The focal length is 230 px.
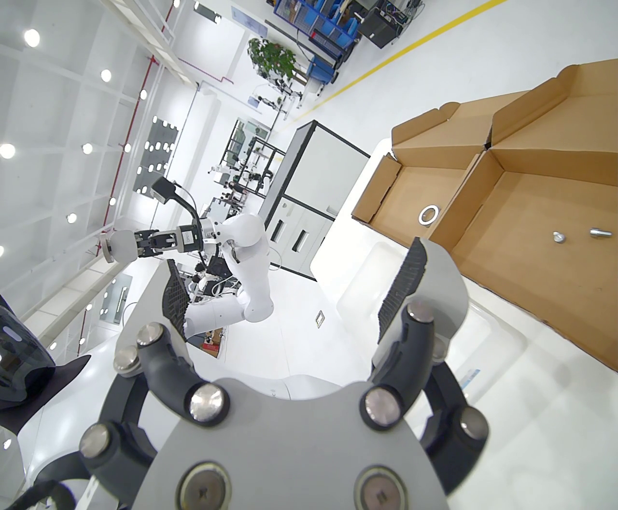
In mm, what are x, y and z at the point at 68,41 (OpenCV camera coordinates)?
(-2952, -2708, 2699)

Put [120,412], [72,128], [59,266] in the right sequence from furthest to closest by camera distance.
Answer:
[59,266], [72,128], [120,412]

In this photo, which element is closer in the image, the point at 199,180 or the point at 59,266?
the point at 59,266

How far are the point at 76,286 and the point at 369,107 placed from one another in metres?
6.150

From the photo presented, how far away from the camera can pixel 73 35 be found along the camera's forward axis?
272.0 centimetres

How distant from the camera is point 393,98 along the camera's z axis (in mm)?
2438

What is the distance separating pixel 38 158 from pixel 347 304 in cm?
470.4

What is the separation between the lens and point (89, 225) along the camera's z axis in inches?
188.62

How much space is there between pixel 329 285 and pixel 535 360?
2.043ft

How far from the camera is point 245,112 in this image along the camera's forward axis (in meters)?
5.544

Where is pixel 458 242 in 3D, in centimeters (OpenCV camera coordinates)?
(32.6, -1.0, 44.4)

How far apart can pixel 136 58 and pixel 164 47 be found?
0.768m

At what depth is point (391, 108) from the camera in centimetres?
241.4

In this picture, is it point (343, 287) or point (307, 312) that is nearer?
point (343, 287)

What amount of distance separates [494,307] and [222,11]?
6729 millimetres

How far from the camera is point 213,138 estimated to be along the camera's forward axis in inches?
219.55

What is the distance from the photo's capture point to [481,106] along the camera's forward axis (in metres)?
0.584

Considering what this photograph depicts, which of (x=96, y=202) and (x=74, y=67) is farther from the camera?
(x=96, y=202)

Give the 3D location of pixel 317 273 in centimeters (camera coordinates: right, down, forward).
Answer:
(9.2, 11.0, 99.3)

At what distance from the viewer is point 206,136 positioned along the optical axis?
5.534 meters

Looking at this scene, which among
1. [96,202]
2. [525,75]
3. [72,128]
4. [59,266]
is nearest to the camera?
[525,75]

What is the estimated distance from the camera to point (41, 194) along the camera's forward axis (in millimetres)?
3335

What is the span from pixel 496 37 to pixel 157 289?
2.435 m
